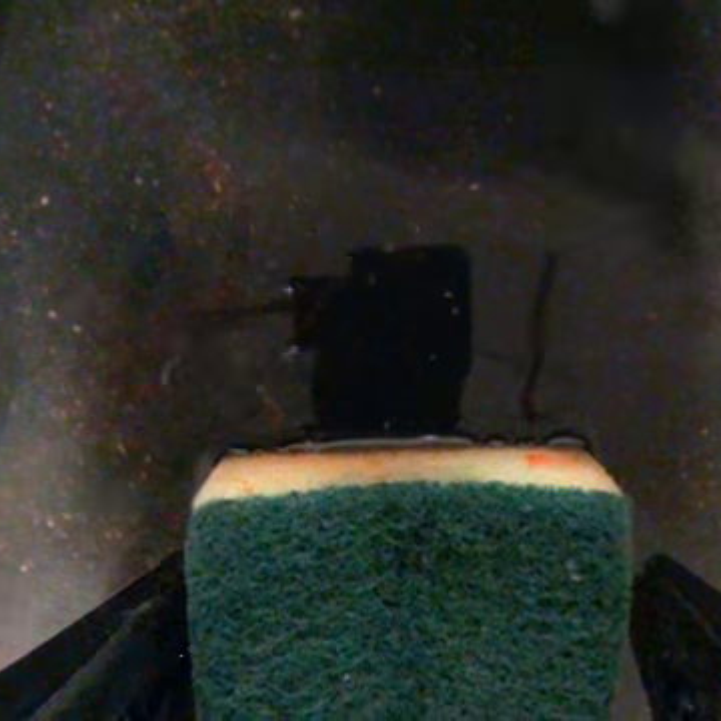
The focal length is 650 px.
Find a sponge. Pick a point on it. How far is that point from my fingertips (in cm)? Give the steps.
Where the fingertips would meet: at (416, 591), depth ≈ 9.5 cm
Sponge: at (409, 573), depth ≈ 7.7 cm
Ahead = object depth - fingertip depth = 7.7 - 9.5 = -1.8 cm
Right of the fingertips ≈ -0.1 cm
Down from the fingertips ≈ -0.9 cm
Total distance = sqrt(ahead^2 + right^2 + down^2) = sqrt((-1.8)^2 + (-0.1)^2 + (-0.9)^2) = 2.0 cm
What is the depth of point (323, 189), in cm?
10.3
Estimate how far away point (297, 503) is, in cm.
7.5
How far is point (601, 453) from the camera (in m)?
0.110
